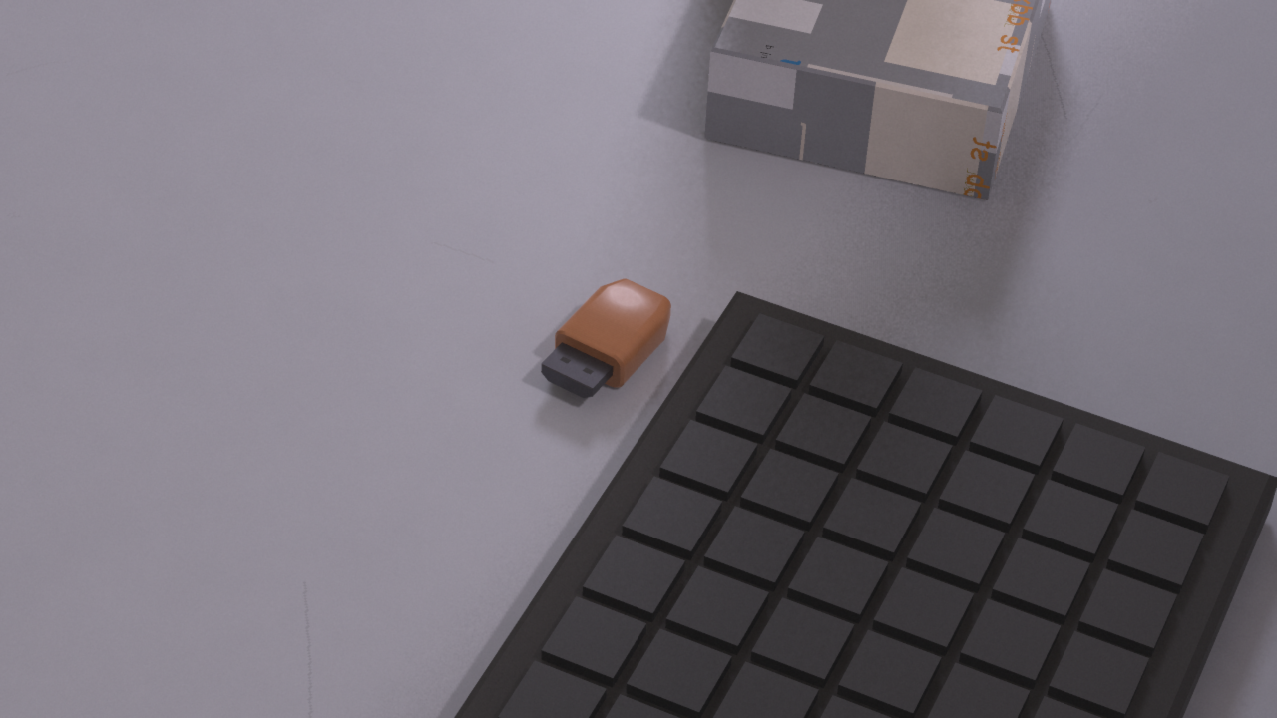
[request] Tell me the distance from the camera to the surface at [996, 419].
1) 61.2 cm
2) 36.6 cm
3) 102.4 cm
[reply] 1) 61.2 cm
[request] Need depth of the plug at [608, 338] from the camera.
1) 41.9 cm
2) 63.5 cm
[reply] 2) 63.5 cm
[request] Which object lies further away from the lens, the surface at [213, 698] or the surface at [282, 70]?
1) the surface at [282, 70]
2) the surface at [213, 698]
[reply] 1) the surface at [282, 70]
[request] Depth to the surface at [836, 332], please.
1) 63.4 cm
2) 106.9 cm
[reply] 1) 63.4 cm
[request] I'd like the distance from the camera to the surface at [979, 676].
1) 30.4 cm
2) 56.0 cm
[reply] 2) 56.0 cm
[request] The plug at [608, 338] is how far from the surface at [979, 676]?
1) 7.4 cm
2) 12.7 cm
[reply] 2) 12.7 cm
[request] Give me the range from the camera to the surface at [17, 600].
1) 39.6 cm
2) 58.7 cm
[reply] 2) 58.7 cm
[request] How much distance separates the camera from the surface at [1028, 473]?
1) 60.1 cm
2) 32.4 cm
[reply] 1) 60.1 cm
